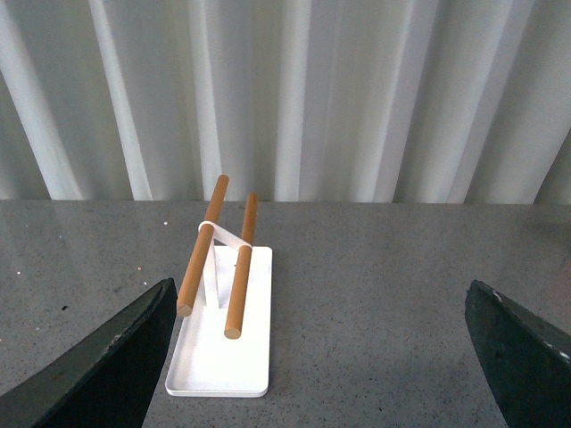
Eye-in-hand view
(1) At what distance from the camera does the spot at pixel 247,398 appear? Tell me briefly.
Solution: The z-distance from the camera to the spot at pixel 247,398 is 0.37 m.
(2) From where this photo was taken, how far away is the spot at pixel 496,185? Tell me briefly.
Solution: In this image, the depth of the spot at pixel 496,185 is roughly 0.75 m.
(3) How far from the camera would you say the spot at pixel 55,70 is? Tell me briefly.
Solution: The spot at pixel 55,70 lies at roughly 0.58 m from the camera.
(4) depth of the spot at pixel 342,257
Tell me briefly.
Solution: The distance from the camera to the spot at pixel 342,257 is 0.57 m.
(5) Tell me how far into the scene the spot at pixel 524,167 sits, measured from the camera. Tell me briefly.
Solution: The range from the camera to the spot at pixel 524,167 is 0.72 m.
